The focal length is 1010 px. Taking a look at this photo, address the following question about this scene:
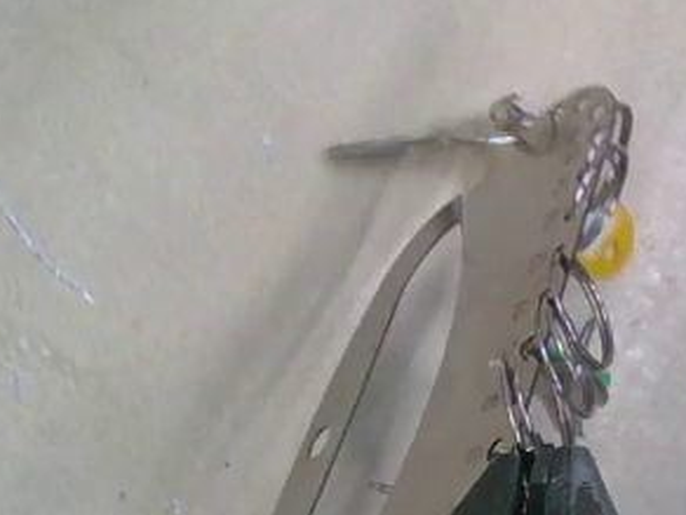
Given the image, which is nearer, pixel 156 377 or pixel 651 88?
pixel 156 377

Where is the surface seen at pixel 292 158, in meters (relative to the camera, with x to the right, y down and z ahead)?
(-0.011, -0.025, 0.270)

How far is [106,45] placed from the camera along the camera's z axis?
26.8 centimetres

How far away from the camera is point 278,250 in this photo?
0.877 ft

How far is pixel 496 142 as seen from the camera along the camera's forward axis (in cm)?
27.1

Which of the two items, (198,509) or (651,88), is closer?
(198,509)

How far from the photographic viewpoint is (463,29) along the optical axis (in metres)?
0.280

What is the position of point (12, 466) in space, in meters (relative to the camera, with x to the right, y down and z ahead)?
(-0.073, 0.048, 0.255)

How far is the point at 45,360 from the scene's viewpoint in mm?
258

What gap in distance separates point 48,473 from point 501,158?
131 mm

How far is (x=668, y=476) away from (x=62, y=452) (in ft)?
0.511

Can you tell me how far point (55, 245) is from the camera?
10.30 inches

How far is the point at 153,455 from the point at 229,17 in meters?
0.110

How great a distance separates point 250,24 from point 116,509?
0.123m

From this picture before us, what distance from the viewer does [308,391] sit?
0.866 feet

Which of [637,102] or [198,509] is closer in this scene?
[198,509]

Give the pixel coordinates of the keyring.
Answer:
[510, 281]

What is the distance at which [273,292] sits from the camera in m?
0.266
